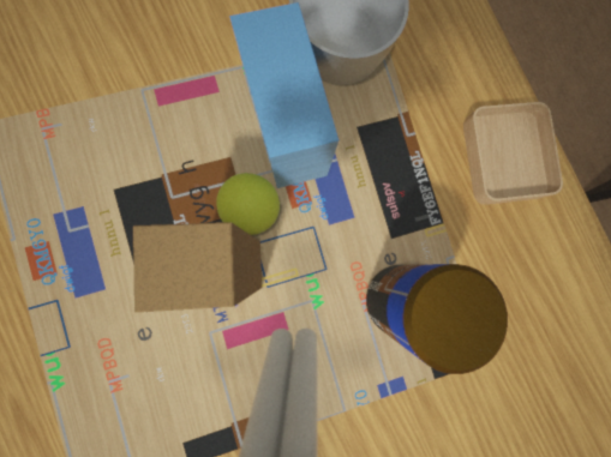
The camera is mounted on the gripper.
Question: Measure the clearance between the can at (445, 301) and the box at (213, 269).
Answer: Around 11 centimeters.

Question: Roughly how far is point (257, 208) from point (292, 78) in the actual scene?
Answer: Around 10 centimeters.

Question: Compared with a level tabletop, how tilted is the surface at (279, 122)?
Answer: Around 0 deg.

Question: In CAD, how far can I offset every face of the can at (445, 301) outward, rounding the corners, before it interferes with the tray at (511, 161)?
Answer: Around 10 centimeters.

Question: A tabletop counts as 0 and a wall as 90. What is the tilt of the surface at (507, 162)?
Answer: Around 0 deg.

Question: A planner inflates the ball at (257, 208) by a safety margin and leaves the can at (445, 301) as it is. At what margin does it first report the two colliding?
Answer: Around 11 centimeters.

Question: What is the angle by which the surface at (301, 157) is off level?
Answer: Around 90 deg.

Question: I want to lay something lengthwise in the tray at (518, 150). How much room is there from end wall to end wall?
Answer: Around 10 centimeters.

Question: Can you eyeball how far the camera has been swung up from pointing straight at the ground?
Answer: Around 8 deg.

